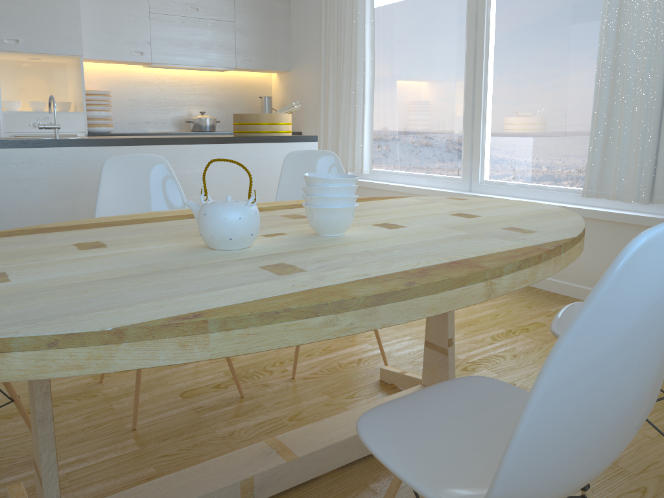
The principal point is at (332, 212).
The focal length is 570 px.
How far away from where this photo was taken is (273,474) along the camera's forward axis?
1563 mm

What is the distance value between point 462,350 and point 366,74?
2.74 meters

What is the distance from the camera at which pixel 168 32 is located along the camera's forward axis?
5013 millimetres

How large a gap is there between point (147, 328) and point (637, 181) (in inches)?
109

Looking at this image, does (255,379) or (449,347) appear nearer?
(449,347)

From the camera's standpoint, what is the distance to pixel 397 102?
15.3 feet

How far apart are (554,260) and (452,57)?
3050mm

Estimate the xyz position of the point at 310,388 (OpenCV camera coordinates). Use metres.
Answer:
(-0.08, 0.69, 2.24)

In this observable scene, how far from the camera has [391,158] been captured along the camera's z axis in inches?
188

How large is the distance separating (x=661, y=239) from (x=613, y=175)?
2613mm

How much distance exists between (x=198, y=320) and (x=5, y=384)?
120cm

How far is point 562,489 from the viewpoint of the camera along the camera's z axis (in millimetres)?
812

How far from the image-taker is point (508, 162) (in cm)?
383

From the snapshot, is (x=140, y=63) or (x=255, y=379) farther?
(x=140, y=63)

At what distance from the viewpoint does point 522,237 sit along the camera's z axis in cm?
149

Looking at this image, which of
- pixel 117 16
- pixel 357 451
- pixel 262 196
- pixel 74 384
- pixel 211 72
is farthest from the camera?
pixel 211 72

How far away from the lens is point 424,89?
440 cm

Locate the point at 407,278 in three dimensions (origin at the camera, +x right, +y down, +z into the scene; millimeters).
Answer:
(144, 125, 1093)

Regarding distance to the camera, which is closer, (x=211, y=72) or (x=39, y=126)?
(x=39, y=126)

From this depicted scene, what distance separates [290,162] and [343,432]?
134 centimetres

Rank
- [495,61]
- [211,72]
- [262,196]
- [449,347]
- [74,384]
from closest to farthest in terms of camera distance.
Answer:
[449,347], [74,384], [262,196], [495,61], [211,72]

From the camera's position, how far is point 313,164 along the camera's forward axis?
273 cm

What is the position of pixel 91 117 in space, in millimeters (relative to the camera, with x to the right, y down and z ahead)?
(-2032, -804, 4855)
